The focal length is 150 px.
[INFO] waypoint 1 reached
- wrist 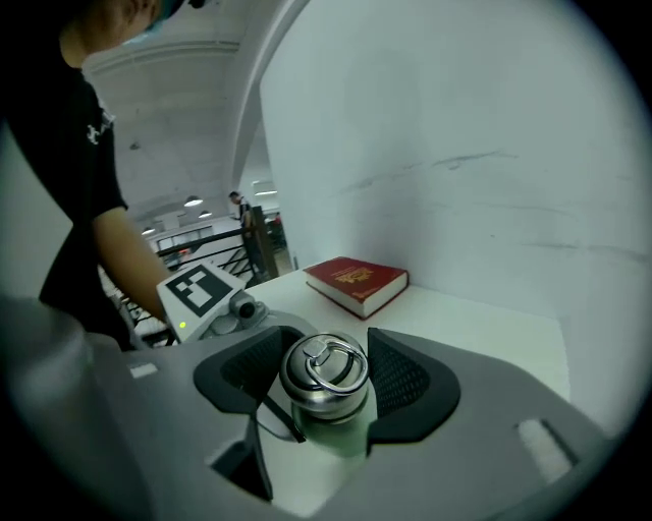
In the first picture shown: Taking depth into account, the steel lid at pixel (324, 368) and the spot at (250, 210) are 2.27 m apart.
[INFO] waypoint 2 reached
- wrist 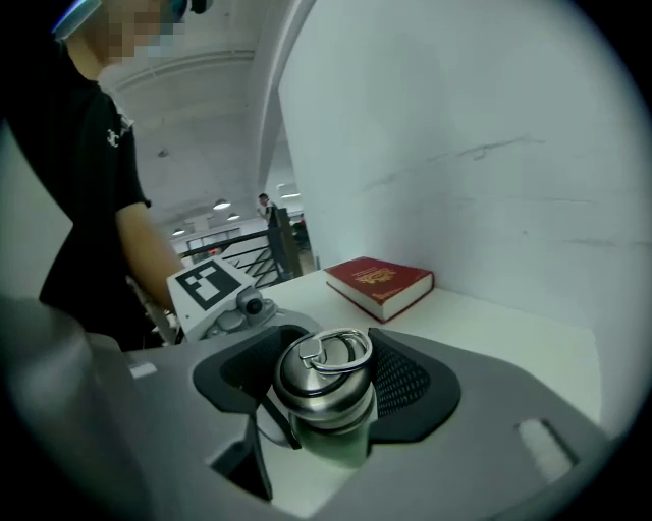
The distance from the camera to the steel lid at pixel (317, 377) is 0.06 m.
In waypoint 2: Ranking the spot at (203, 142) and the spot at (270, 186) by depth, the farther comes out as the spot at (270, 186).
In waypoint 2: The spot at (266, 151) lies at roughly 1.88 m from the camera.
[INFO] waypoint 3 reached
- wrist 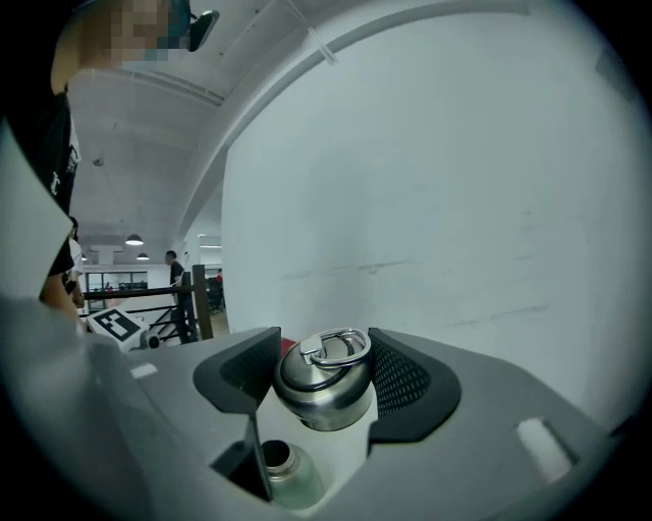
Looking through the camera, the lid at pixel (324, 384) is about 0.06 m away.
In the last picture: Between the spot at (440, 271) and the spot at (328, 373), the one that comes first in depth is the spot at (328, 373).
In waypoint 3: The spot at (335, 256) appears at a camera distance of 0.44 m.
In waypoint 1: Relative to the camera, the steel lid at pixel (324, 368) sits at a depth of 0.07 m.
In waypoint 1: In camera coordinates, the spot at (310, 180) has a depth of 0.61 m.
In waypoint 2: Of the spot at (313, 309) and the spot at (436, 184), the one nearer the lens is the spot at (436, 184).
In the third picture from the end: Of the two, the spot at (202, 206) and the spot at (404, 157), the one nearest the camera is the spot at (404, 157).
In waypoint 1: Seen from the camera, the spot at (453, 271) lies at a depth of 0.28 m.
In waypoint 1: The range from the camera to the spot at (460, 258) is 0.26 m.
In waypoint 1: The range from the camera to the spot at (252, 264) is 2.32 m.
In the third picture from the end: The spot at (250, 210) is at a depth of 1.96 m.
